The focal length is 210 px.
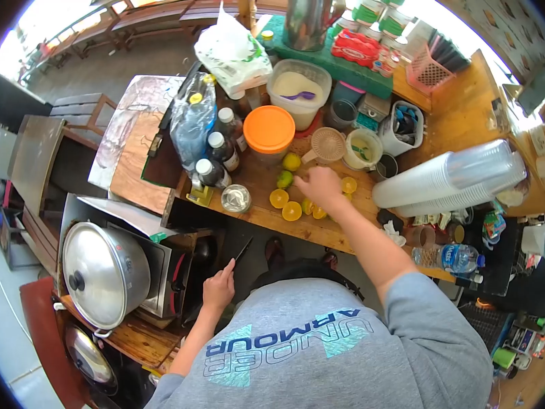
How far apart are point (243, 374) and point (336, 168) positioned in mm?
613

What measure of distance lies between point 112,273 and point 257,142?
508 millimetres

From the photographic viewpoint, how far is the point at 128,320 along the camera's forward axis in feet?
1.933

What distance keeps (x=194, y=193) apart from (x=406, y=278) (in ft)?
1.891

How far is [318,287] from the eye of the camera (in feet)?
1.271

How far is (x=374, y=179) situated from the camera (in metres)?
0.647

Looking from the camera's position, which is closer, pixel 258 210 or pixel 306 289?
pixel 306 289

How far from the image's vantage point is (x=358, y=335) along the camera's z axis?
0.199m

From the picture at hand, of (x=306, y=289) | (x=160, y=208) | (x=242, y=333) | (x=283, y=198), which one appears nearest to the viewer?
(x=242, y=333)

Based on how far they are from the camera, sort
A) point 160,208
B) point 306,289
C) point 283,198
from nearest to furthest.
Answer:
1. point 306,289
2. point 283,198
3. point 160,208

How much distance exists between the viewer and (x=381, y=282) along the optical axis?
1.197 ft

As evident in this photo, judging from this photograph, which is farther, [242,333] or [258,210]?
[258,210]

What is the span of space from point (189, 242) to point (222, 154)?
0.412 m

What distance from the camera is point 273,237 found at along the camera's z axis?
1462 mm

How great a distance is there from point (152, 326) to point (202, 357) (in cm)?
59.3

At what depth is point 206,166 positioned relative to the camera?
0.408 metres

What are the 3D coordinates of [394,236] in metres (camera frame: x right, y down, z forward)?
(0.407, 0.106, 0.612)

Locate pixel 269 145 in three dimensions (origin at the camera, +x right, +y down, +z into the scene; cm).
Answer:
(-0.6, -13.7, 47.3)

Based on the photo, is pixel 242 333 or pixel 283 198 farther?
pixel 283 198

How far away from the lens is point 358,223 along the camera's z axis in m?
0.406

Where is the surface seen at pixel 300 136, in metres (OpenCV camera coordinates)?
(0.091, -0.224, 0.666)

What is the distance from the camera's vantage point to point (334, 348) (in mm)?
195

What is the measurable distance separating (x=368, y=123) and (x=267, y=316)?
0.613 m
